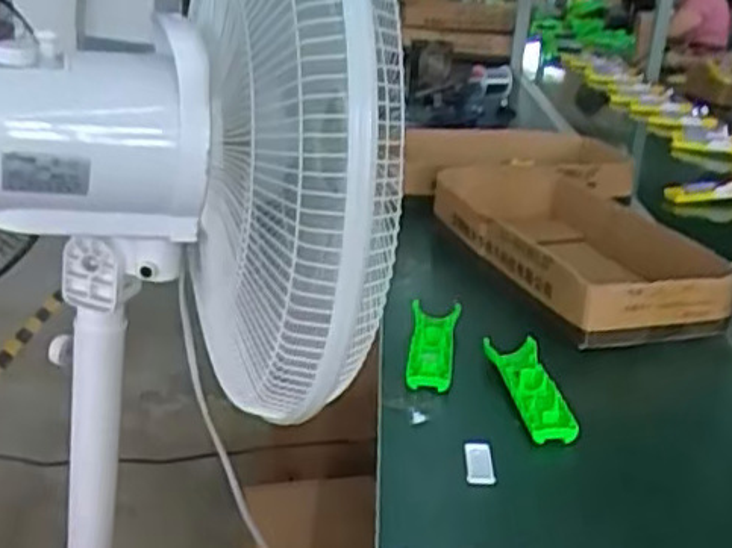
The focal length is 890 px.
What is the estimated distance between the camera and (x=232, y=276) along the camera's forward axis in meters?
0.596

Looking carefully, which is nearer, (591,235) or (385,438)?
(385,438)

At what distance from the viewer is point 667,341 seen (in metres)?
0.964

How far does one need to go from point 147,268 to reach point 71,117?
13.3 centimetres

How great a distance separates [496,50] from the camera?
2.793m

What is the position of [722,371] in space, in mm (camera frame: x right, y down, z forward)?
(378, 104, 924)

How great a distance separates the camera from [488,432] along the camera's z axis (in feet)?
2.532

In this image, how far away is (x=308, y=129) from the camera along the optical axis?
48.6 cm

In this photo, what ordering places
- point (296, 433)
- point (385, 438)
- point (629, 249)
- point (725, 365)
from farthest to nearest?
point (296, 433)
point (629, 249)
point (725, 365)
point (385, 438)

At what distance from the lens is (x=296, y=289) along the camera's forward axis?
0.512 metres

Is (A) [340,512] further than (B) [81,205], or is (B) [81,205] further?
(A) [340,512]

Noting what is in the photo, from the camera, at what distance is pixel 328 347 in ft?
1.745

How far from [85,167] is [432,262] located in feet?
2.121

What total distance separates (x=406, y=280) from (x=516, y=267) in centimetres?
13.3

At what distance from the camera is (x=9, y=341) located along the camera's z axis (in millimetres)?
2157

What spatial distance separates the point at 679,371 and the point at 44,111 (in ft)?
2.284

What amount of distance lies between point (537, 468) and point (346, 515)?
2.226ft

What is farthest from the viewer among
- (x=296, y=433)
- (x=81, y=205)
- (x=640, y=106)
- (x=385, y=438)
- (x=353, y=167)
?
(x=640, y=106)

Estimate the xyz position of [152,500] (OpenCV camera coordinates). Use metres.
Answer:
(-0.402, 0.427, 1.695)

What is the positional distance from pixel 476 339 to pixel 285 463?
0.661 meters

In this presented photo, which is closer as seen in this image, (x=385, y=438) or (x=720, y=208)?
(x=385, y=438)

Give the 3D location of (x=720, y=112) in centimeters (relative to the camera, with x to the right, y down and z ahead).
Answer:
(101.5, -46.2, 249.3)

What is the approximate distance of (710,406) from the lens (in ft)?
2.914
